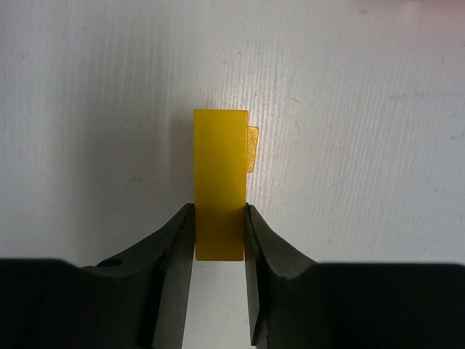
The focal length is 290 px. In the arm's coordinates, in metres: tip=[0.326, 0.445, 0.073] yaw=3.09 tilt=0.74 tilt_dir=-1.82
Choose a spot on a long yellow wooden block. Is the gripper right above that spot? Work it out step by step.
Long yellow wooden block: at (218, 167)
Spot straight below the gripper: (220, 210)
Offset right in the image ≈ -0.002 m
Offset up in the image ≈ 0.024 m
Image right, in the arm's axes = (cos(yaw), sin(yaw)) = (cos(3.09), sin(3.09)) = (-0.999, 0.052)
Image up, in the arm's axes = (-sin(yaw), cos(yaw)) = (-0.052, -0.999)
Move = offset right × image right + offset up × image up = -0.002 × (-0.999, 0.052) + 0.024 × (-0.052, -0.999) = (0.001, -0.024) m
New position = tip + move = (0.326, 0.445) + (0.001, -0.024) = (0.327, 0.421) m
Distance to move = √(0.001² + (-0.024)²) = 0.024 m
Lined up (within 0.02 m)? 0.024 ≥ 0.02, so no
